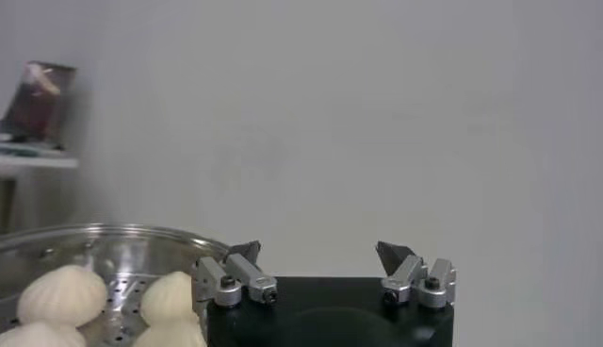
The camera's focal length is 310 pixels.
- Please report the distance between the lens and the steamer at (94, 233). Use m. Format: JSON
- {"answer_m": 0.411}
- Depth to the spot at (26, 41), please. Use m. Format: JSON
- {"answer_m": 1.137}
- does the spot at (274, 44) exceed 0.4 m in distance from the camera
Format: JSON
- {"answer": true}
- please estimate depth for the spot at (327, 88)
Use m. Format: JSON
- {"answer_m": 0.563}
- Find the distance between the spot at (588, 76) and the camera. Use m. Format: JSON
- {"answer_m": 0.371}
